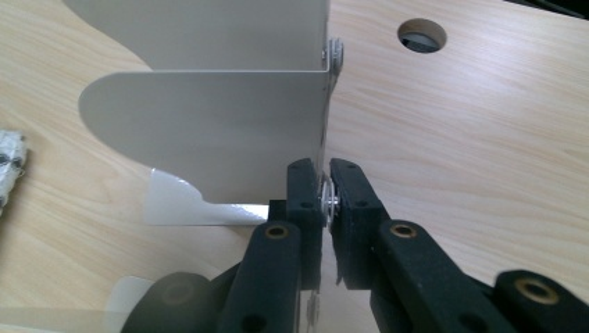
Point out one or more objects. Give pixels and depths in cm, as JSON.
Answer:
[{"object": "small screw", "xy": [331, 201], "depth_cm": 9.1}]

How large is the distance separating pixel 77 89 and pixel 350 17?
28.8cm

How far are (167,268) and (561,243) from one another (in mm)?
287

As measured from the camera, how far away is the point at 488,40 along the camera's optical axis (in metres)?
0.30

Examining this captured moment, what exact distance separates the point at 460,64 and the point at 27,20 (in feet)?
1.54

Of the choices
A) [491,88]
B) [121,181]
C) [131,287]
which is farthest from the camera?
[491,88]

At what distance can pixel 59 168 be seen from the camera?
25.8 centimetres

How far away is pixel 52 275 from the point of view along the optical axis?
0.726 ft

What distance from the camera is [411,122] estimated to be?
10.43 inches

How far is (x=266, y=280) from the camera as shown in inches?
2.24

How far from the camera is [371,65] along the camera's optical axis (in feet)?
0.96

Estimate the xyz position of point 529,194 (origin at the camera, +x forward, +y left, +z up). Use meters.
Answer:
(0.233, -0.183, -0.022)

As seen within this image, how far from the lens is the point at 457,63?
292 mm

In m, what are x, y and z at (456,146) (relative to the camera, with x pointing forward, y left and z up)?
(0.253, -0.136, 0.017)

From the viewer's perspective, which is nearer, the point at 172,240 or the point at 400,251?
the point at 400,251

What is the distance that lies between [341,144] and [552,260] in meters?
0.17

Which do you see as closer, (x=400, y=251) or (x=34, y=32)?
(x=400, y=251)

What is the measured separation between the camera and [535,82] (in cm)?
27.8
